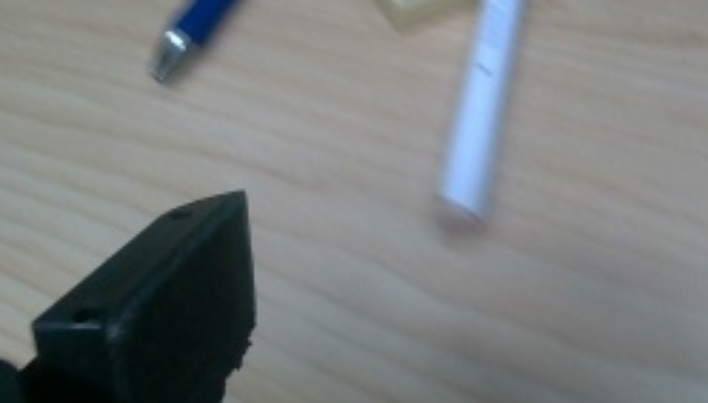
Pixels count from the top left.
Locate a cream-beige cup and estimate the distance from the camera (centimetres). I don't see any cream-beige cup in this image.
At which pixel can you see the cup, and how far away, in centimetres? This photo doesn't show any cup.
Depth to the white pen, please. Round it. 18 cm
